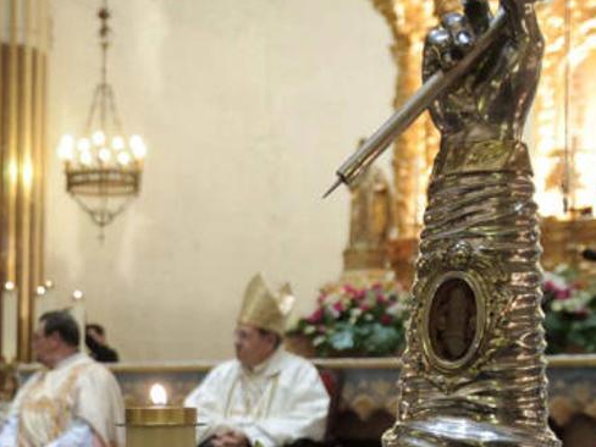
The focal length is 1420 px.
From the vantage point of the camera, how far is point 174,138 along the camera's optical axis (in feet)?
42.0

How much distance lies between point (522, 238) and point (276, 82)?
10567 mm

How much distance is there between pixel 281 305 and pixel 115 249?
20.9 ft

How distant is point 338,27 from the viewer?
12.6 m

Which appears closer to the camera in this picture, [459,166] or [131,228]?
[459,166]

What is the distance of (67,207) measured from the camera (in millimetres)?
12133

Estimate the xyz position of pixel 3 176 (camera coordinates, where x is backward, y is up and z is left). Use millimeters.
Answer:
(-11525, 383, 2400)

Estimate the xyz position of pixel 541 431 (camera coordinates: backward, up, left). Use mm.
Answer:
(-2201, -324, -379)

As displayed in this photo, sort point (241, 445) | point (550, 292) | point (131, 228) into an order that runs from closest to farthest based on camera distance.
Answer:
1. point (241, 445)
2. point (550, 292)
3. point (131, 228)

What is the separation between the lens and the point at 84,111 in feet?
40.7

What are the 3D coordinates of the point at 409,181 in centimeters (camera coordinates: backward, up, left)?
(-991, 29, -78)

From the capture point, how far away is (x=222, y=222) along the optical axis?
41.7ft

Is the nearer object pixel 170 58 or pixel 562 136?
pixel 562 136

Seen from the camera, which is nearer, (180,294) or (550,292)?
(550,292)

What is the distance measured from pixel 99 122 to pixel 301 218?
196cm

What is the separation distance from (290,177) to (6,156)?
2.52 metres

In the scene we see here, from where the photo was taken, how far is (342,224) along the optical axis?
12198 millimetres

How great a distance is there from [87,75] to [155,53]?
0.70m

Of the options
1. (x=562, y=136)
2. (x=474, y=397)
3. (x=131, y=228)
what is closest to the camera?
(x=474, y=397)

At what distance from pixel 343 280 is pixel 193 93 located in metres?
3.58

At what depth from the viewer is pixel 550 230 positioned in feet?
29.5

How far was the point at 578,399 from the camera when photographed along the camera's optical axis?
19.6 ft

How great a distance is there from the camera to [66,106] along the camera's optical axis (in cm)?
1228
